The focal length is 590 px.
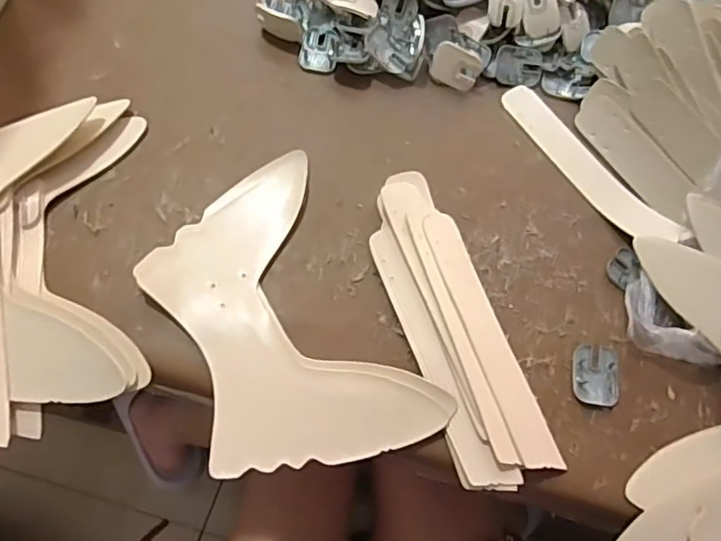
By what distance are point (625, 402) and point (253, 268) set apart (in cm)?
26.4

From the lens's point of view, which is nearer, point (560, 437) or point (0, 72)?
point (560, 437)

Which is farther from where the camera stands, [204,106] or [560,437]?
[204,106]

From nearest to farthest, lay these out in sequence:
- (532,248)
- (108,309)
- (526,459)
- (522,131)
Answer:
(526,459)
(108,309)
(532,248)
(522,131)

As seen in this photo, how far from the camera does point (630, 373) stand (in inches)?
15.37

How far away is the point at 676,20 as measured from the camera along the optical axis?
0.429 metres

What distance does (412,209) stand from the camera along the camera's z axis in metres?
0.415

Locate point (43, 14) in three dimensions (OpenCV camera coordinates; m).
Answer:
(-0.253, -0.205, 0.483)

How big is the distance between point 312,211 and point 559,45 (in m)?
0.266

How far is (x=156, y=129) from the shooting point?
44.6cm

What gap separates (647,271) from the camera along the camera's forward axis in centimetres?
40.5

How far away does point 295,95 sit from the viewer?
1.552 feet

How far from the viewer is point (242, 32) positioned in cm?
49.8

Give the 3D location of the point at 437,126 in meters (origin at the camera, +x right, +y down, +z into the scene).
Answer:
(0.061, -0.115, 0.468)

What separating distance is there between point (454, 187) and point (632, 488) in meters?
0.237

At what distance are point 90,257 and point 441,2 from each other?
0.345 m

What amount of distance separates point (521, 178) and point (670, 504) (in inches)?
9.67

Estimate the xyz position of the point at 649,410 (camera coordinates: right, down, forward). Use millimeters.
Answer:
(192, 93, 382)

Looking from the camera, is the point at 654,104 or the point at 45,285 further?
the point at 654,104

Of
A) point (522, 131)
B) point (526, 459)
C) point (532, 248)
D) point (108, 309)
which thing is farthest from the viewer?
point (522, 131)

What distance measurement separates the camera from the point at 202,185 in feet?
1.415

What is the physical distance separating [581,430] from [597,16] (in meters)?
0.364

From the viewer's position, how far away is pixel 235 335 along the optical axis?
0.379 meters
